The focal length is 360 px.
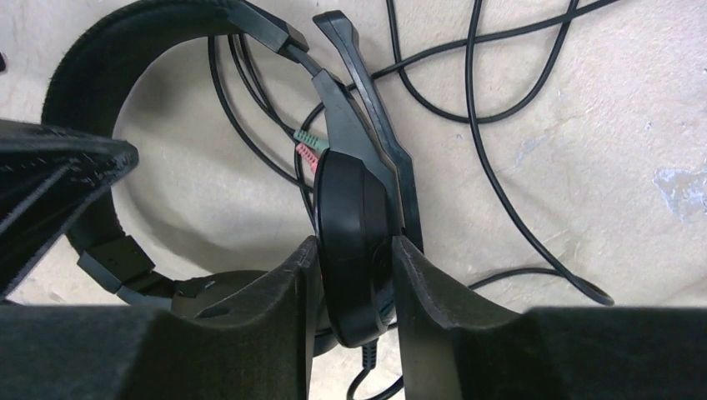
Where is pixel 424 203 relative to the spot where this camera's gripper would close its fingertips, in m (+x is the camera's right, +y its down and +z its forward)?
(0.037, -0.016, 0.052)

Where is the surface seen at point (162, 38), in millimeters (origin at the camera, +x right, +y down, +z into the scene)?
(-90, -76, 163)

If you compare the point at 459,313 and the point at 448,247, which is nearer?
the point at 459,313

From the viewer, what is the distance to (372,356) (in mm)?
168

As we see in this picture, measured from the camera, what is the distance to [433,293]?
0.09 m

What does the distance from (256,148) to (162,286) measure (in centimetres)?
9.2

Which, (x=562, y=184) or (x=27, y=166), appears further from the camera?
(x=562, y=184)

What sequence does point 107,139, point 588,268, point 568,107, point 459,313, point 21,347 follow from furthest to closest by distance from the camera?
point 588,268
point 568,107
point 107,139
point 459,313
point 21,347

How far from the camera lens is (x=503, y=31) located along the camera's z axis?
6.79 inches

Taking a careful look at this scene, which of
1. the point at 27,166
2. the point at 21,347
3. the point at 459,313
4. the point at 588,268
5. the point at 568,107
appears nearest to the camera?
the point at 21,347

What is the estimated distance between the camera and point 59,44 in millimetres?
201

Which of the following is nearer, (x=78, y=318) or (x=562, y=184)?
(x=78, y=318)

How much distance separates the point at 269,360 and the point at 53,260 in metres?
0.26

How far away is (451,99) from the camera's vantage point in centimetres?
18.5

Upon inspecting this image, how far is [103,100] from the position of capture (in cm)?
17.9

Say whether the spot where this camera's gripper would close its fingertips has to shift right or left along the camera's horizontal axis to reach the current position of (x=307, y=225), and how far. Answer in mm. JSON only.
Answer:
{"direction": "left", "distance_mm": 30}

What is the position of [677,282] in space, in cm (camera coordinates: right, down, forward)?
(17.5, 4.3, 19.8)

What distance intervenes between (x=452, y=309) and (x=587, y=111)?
0.516 ft

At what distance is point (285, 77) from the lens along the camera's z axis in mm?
192

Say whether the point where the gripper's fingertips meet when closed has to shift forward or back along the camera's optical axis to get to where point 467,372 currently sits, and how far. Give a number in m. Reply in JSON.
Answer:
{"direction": "back", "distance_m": 0.096}

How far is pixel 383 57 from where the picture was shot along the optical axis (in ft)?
0.60

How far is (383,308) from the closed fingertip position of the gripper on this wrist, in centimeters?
3.0

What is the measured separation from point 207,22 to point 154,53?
0.04 m

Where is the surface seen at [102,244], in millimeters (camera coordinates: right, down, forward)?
(-138, 21, 192)

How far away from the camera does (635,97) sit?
17.6 cm

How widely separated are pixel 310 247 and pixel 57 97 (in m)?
0.15

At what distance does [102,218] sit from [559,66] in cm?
24.8
